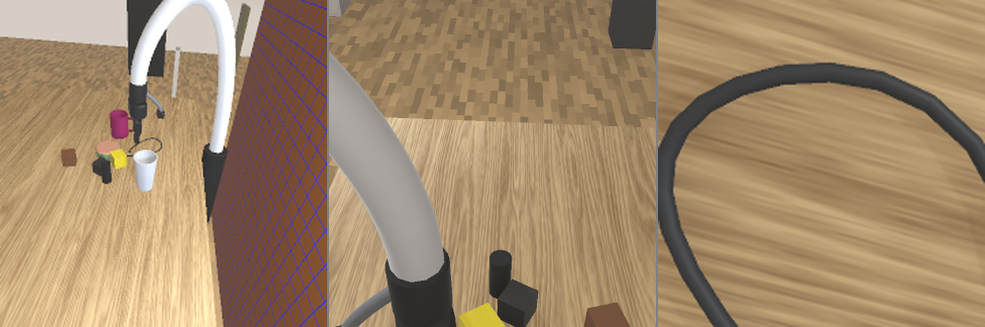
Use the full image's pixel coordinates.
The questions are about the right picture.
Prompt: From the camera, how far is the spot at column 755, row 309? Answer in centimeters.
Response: About 14 cm

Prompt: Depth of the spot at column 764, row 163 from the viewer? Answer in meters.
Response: About 0.14 m

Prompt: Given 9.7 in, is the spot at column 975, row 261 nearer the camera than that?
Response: Yep

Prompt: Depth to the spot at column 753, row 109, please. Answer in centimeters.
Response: About 14 cm

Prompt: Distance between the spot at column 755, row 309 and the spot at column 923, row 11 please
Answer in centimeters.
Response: About 9 cm

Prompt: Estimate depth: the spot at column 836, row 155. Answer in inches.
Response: About 5 in

